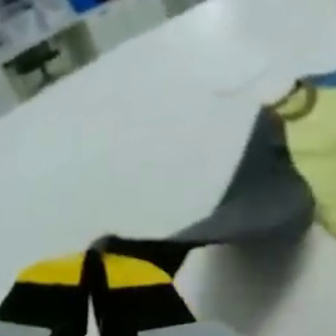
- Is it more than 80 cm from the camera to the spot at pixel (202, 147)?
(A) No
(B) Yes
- A
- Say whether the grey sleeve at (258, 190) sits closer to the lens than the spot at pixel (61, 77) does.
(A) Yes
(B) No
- A
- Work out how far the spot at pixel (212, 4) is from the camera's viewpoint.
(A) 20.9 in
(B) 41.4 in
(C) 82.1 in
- B
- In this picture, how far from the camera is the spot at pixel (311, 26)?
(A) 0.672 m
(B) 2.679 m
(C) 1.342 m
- A
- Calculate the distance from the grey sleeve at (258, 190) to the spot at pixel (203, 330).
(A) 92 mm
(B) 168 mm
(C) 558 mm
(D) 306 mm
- D
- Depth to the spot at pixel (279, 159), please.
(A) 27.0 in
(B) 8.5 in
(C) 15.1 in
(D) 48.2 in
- C
